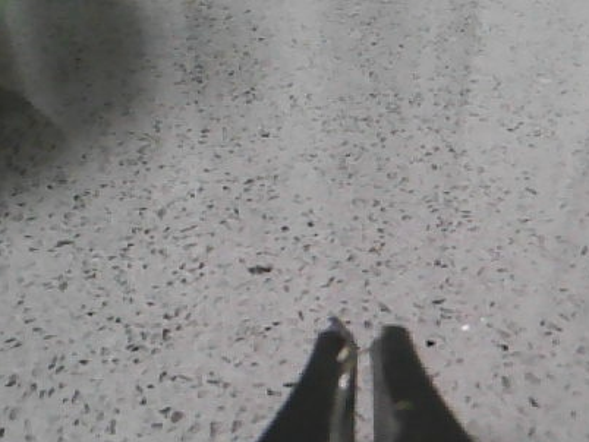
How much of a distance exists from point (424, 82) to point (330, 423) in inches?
8.06

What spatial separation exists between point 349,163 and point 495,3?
0.149 metres

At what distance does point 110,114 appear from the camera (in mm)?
256

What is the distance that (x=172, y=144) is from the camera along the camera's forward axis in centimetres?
24.0

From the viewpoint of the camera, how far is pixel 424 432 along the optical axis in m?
0.082

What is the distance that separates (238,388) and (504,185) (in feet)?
0.350

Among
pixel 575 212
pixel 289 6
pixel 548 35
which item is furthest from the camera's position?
pixel 289 6

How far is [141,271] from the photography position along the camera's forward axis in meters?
0.194

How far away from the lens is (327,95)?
263mm

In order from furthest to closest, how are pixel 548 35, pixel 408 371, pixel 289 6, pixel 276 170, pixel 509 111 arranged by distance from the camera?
pixel 289 6
pixel 548 35
pixel 509 111
pixel 276 170
pixel 408 371

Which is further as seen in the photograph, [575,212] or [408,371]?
[575,212]

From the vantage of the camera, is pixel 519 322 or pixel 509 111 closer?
pixel 519 322

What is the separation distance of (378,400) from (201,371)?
83mm

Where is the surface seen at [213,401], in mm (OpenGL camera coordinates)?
(-17, -39, -162)

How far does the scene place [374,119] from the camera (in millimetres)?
250

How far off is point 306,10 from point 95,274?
17.9 cm

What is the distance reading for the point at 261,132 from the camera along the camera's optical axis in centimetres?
24.5

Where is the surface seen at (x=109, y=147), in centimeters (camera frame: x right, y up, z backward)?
(-6.0, 2.4, -24.0)

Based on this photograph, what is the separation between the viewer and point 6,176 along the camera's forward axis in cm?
22.8

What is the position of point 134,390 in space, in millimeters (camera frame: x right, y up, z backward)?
(-35, -37, -165)

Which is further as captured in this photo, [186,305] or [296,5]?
[296,5]

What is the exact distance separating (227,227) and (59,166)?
6.3 cm

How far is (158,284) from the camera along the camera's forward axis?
190 mm
